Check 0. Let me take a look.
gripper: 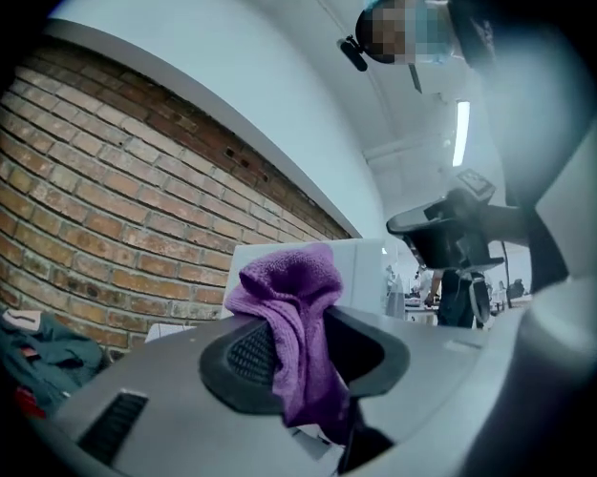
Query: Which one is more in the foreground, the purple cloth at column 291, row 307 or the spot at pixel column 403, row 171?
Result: purple cloth at column 291, row 307
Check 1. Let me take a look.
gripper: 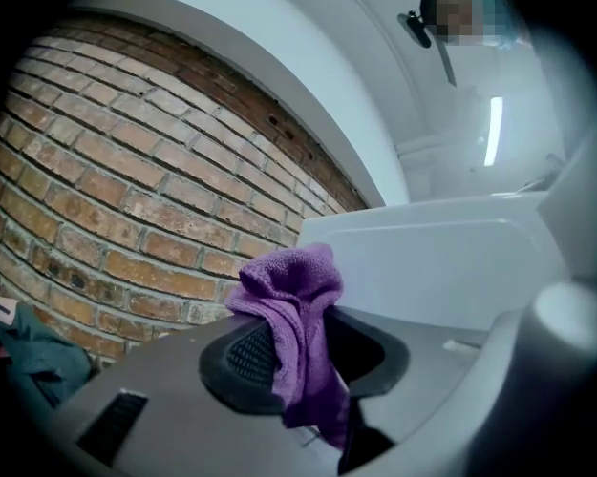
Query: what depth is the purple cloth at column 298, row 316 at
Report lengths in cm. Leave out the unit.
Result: 9.3
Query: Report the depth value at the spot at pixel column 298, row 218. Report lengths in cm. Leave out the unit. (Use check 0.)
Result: 81.2
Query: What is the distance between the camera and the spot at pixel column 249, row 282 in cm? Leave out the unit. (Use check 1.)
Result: 9.1
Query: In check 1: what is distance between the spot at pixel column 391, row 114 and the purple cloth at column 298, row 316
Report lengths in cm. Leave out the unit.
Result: 250.1
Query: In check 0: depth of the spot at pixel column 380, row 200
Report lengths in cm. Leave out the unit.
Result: 271.8
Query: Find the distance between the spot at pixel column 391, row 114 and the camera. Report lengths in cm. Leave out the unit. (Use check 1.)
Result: 137.5
